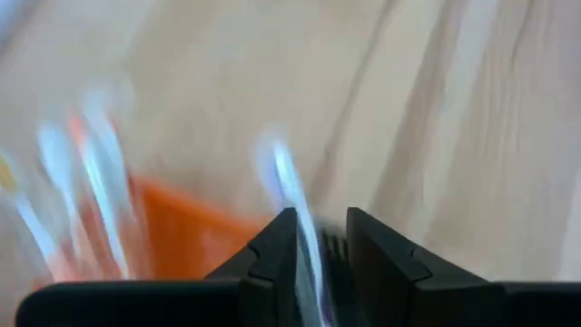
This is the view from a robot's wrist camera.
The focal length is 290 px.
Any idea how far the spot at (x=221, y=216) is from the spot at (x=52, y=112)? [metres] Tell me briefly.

The distance separating the spot at (x=221, y=216) and the spot at (x=52, y=112) is roughly 0.168 m.

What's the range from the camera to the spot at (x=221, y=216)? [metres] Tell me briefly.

The z-distance from the camera to the spot at (x=221, y=216) is 0.221 m.

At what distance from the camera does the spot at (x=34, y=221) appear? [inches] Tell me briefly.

The camera is separated from the spot at (x=34, y=221) by 8.7 in.

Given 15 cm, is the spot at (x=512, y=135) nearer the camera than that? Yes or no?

No

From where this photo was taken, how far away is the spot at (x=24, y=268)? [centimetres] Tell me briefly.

The spot at (x=24, y=268) has a depth from the camera of 21.5 cm.

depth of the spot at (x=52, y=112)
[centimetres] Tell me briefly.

The spot at (x=52, y=112) lies at roughly 23.9 cm from the camera.

